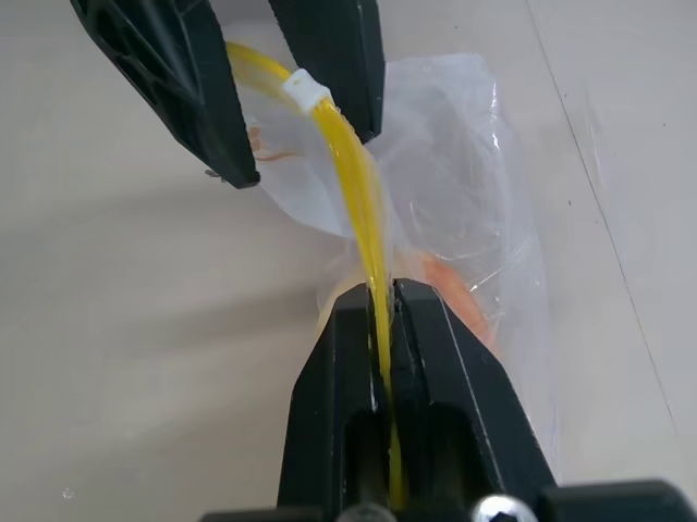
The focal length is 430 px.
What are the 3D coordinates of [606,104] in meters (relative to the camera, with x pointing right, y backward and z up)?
(0.162, -0.261, 0.097)

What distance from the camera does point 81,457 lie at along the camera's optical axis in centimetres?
13.3

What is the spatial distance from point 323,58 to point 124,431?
0.129 metres

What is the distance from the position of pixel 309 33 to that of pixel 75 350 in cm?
12.0

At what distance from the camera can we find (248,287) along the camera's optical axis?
160 mm

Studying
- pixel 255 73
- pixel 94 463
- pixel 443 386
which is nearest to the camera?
pixel 443 386

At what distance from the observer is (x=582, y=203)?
0.237 meters

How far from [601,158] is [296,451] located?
263 millimetres

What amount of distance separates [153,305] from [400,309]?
0.104 metres

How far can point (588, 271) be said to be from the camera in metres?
0.231

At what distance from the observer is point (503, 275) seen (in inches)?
7.38

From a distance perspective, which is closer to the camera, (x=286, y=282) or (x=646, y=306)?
(x=286, y=282)

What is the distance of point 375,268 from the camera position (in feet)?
0.274

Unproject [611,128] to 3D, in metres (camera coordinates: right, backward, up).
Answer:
(0.164, -0.259, 0.081)

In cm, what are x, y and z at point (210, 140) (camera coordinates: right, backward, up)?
(-2.6, -8.2, 2.3)

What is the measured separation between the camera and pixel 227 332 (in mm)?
156

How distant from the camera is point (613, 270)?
23.9 cm

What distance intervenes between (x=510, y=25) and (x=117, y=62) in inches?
8.93

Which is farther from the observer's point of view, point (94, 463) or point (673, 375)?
point (673, 375)

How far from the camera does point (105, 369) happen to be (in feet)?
0.459

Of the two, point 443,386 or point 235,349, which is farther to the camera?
point 235,349

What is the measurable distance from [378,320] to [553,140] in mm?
207

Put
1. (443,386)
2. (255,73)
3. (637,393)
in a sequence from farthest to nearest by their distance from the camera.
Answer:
(637,393)
(255,73)
(443,386)
